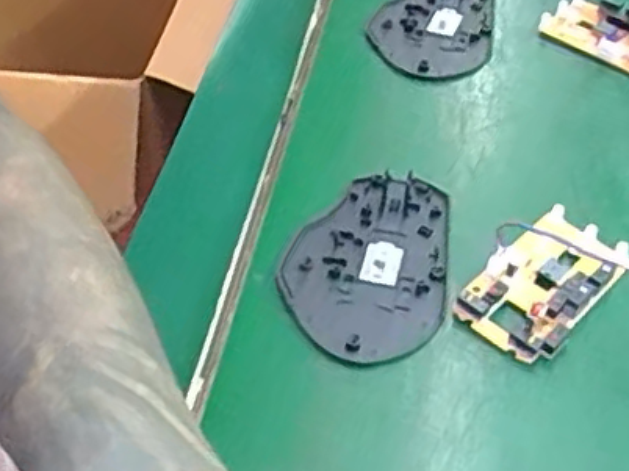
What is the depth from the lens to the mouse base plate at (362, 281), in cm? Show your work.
Edge pixels: (364, 176), (364, 367)
Physical size parallel to the image plane: about 8.6 cm
Size in the image = 367 - 176 = 191 px
Focal length: about 880 px
Depth = focal length * physical size / size in the image = 880 * 8.6 / 191 = 39.6 cm
